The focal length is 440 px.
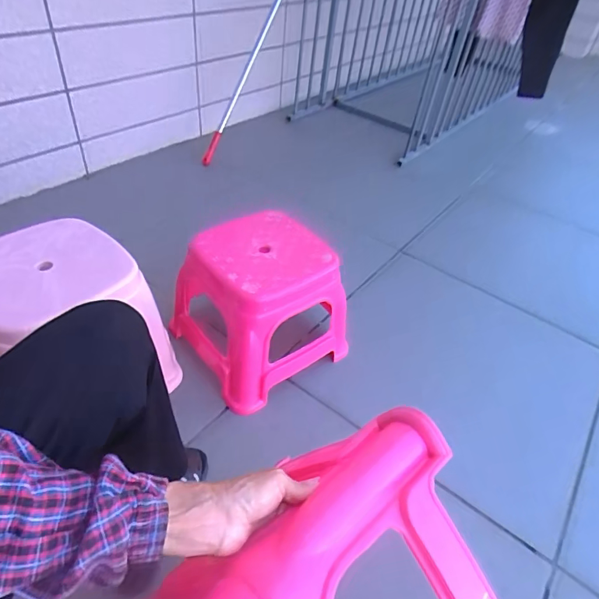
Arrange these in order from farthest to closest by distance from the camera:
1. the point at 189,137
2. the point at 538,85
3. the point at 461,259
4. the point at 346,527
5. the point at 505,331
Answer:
the point at 538,85
the point at 189,137
the point at 461,259
the point at 505,331
the point at 346,527

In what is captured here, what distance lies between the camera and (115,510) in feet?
1.000

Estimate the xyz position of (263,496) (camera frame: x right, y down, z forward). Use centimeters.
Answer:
(-3.0, 16.3, 36.7)

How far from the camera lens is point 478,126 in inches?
66.57

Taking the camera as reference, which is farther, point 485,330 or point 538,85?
point 538,85

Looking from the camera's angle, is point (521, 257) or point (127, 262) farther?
point (521, 257)

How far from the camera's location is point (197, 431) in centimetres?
83.2

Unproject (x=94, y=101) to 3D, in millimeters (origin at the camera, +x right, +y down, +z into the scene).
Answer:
(-567, -548, 1222)

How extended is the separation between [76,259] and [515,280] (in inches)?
44.15

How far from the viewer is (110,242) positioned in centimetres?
72.8

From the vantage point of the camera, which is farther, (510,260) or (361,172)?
(361,172)

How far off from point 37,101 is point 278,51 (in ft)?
2.588

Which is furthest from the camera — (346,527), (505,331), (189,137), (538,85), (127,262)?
(538,85)

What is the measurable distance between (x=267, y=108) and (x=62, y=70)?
738 millimetres

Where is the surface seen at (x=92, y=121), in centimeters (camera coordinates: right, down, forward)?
(-59.2, -50.9, 126.2)

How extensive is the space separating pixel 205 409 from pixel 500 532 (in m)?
0.551

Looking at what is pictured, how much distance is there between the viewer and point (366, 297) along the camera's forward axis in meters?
1.161

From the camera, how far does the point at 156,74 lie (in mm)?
1271

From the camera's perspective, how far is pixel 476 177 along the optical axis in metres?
1.496

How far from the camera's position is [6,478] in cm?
28.5

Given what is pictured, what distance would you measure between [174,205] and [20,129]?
511 mm

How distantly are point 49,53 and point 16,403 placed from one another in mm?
1003

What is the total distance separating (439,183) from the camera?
4.733 feet
